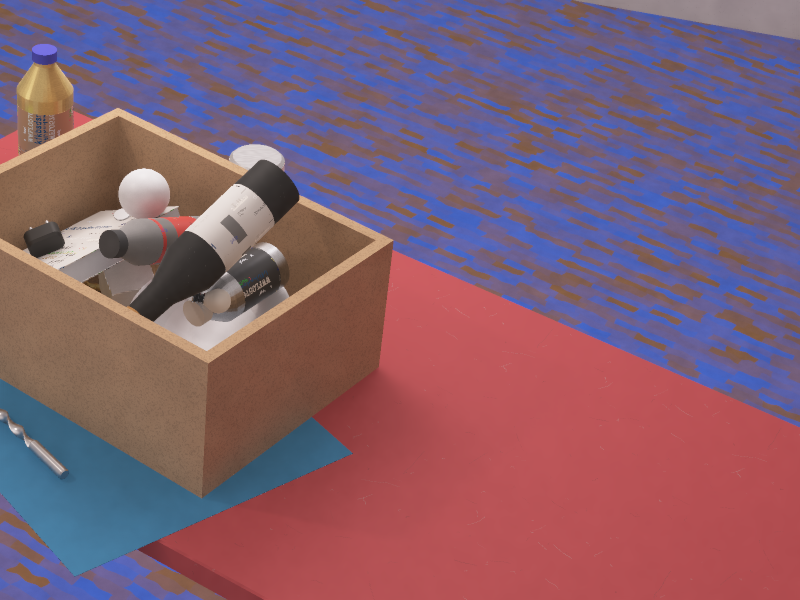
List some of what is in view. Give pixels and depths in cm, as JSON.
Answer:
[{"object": "bulb", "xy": [214, 300], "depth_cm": 180.6}]

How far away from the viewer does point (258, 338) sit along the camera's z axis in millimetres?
1720

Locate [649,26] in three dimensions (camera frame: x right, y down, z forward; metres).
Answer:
(0.705, -0.773, 4.956)

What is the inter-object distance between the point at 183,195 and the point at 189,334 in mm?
195

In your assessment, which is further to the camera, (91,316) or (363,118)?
(363,118)

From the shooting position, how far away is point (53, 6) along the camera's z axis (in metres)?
4.683

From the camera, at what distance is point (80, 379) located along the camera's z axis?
179.6cm

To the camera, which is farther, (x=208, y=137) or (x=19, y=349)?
(x=208, y=137)

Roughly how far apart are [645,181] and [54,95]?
233.1 cm

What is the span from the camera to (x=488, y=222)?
4.008 metres

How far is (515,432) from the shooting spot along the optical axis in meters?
1.896

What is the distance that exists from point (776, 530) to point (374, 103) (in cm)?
275.0

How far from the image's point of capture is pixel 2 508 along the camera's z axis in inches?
120.77

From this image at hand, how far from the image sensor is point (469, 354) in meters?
2.005

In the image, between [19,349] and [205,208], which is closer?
[19,349]

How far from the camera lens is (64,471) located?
5.756 ft

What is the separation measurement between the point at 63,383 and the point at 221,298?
0.613 ft

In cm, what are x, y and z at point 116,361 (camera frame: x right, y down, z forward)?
(-28.2, 6.1, 174.6)
